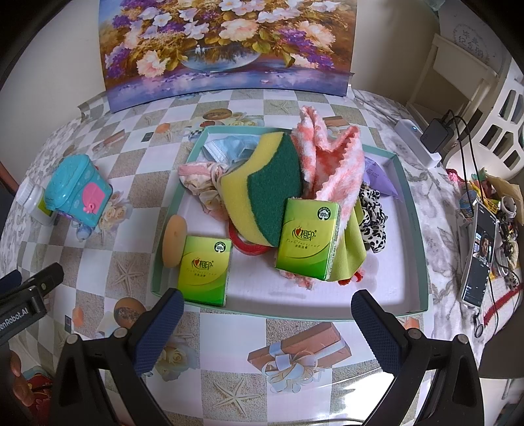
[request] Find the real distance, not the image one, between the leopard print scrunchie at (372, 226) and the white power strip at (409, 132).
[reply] 274 mm
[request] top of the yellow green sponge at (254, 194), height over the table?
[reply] 93 mm
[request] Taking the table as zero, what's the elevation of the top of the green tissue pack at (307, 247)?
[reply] 72 mm
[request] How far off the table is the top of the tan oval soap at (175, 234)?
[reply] 53 mm
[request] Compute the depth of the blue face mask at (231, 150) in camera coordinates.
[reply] 225 mm
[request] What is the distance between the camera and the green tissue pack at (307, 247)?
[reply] 160 mm
